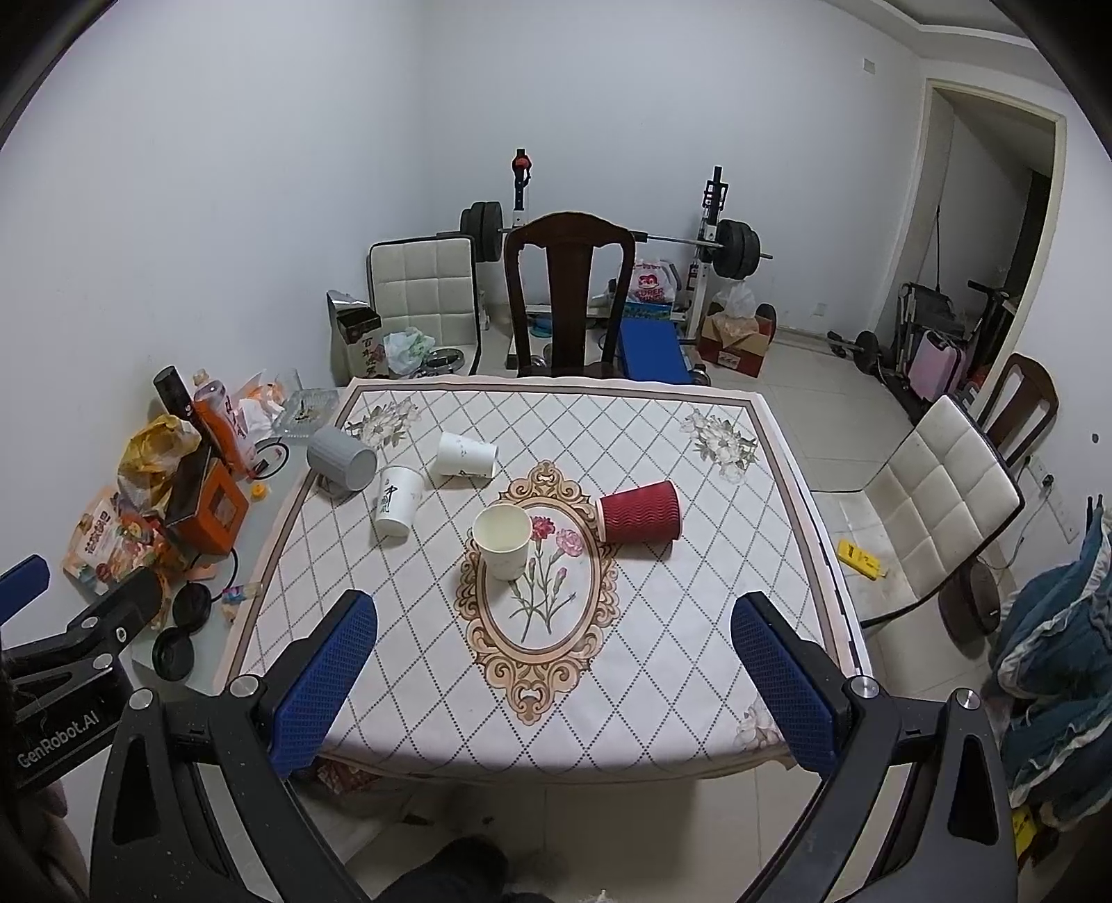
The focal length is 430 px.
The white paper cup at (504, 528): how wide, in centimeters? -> Around 6.9cm across.
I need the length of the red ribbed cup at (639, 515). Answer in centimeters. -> around 11.4cm
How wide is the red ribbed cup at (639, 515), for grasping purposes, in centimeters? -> 7.5cm, roughly.
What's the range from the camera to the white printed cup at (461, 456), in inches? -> Somewhere near 25.6in.
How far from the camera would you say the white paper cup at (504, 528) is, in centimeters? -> The white paper cup at (504, 528) sits about 53.0cm away.
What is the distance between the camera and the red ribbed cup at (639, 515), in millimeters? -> I'd estimate 566mm.
